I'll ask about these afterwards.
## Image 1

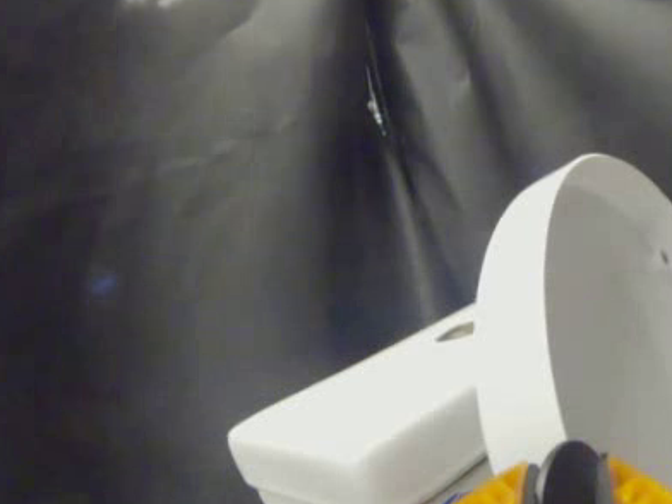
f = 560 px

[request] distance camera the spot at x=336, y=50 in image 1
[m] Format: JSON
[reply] {"result_m": 0.685}
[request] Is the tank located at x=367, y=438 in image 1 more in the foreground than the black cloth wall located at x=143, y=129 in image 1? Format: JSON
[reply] {"result": true}
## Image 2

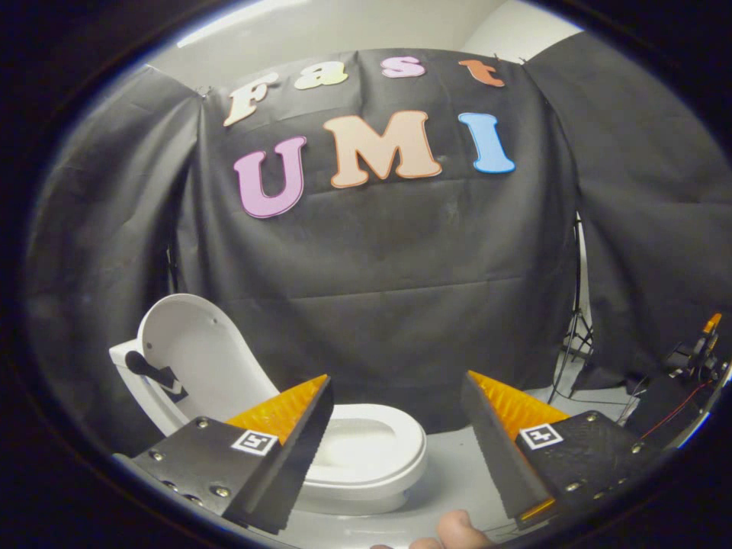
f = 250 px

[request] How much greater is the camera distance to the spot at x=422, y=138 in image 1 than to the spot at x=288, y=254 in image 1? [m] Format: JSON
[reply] {"result_m": 0.156}
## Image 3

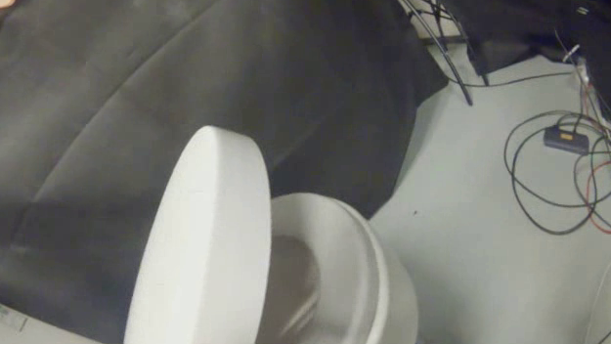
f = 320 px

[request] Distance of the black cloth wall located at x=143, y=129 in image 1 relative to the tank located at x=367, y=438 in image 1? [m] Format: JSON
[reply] {"result_m": 0.492}
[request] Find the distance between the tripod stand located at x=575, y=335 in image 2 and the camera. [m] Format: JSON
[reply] {"result_m": 0.780}
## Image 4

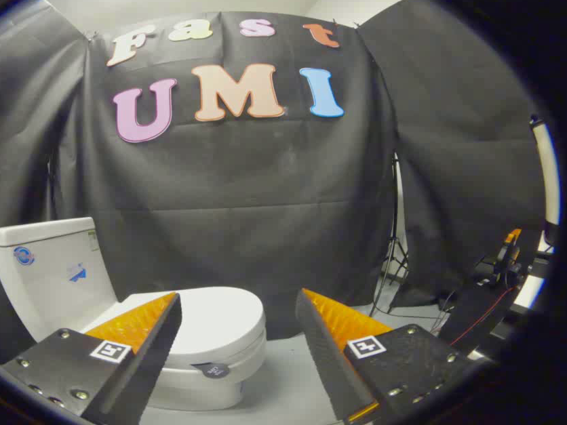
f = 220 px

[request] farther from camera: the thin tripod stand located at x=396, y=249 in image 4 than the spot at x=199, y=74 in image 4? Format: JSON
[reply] {"result": true}
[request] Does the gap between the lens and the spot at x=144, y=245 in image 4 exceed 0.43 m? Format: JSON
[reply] {"result": true}
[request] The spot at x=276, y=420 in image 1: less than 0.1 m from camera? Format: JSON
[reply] {"result": false}
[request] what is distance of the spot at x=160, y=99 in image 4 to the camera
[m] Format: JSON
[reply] {"result_m": 0.739}
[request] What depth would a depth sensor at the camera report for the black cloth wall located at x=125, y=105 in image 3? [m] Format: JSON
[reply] {"result_m": 0.574}
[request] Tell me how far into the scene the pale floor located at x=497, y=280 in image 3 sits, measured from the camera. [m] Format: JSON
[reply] {"result_m": 0.504}
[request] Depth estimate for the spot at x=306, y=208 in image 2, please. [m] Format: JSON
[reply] {"result_m": 0.828}
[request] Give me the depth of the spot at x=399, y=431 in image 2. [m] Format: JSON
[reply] {"result_m": 0.430}
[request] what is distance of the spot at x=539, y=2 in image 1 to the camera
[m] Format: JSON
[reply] {"result_m": 0.703}
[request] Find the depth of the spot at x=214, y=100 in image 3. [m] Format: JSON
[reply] {"result_m": 0.643}
